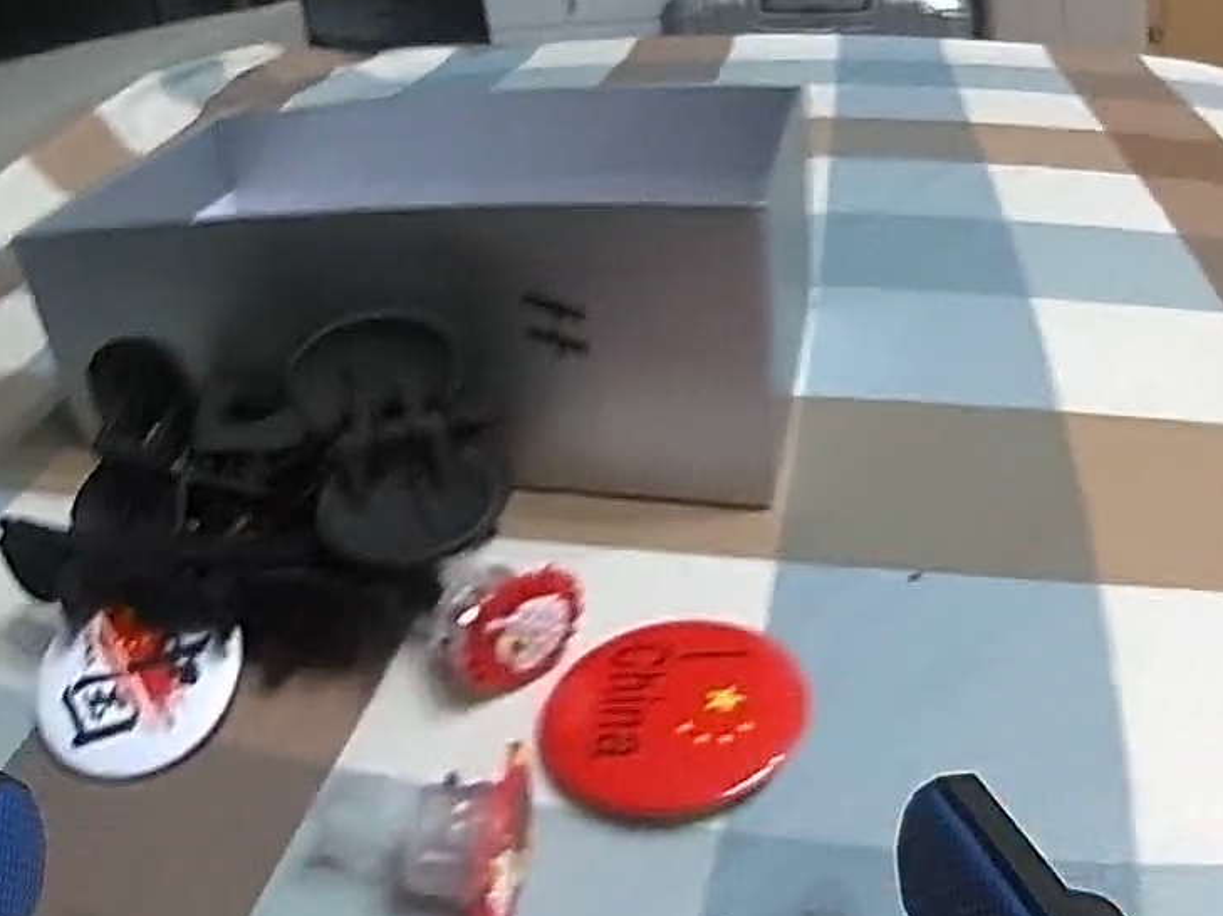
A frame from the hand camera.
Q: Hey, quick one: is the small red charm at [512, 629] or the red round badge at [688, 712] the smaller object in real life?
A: The small red charm
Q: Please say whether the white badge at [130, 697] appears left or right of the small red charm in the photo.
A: Left
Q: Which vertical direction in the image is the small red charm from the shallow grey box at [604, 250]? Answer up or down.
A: Down
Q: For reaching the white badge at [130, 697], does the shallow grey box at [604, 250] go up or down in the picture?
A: Down
